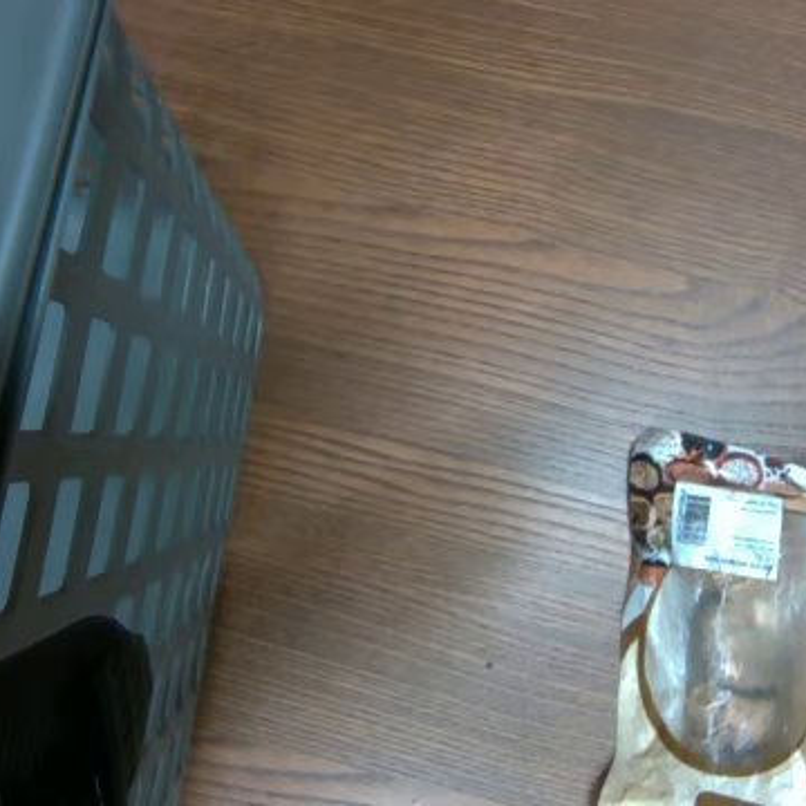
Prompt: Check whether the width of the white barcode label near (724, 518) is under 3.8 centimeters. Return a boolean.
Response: False

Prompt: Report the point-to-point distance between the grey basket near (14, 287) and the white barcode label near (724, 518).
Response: Roughly 30.3 centimeters.

